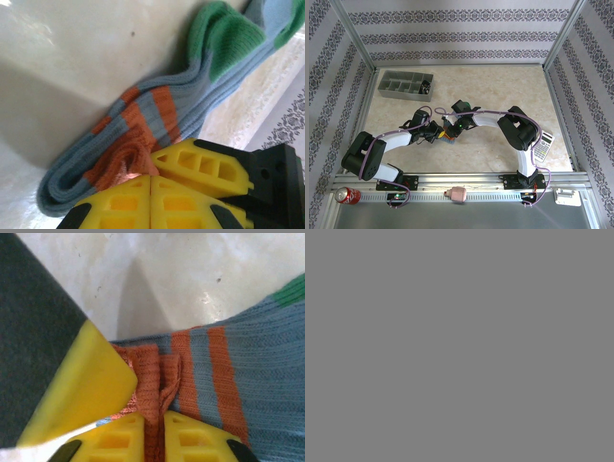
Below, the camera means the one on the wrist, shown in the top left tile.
Operator: State the distance between the gripper fingertips and the blue-grey sock at (162,110). In inches, please. Reply in plain English.
Robot: About 1.6 inches.
